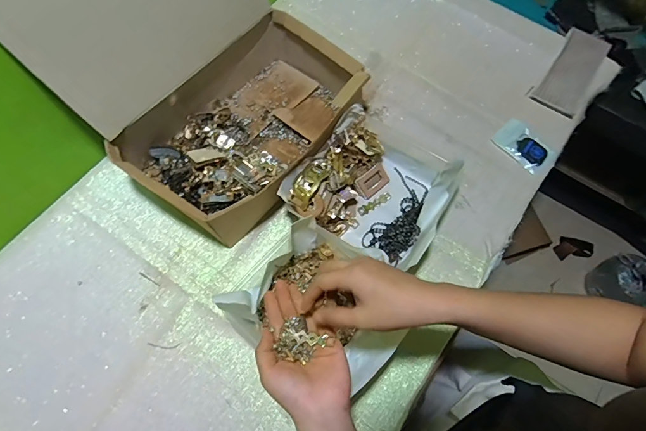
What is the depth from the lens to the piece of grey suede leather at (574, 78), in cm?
69.9
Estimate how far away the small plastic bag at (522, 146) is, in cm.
64.8
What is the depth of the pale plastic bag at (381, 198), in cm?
56.8
